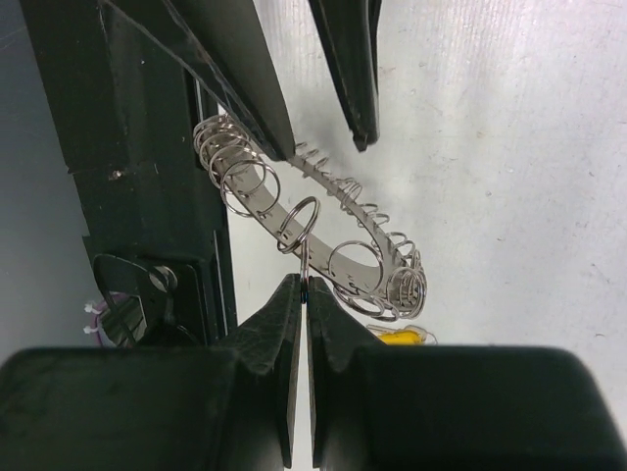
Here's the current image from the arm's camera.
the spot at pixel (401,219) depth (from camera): 0.30 metres.
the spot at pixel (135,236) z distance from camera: 0.37 metres.
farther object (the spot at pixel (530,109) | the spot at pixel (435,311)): The spot at pixel (435,311).
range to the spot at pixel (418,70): 0.25 metres.
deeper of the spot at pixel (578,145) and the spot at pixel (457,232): The spot at pixel (457,232).
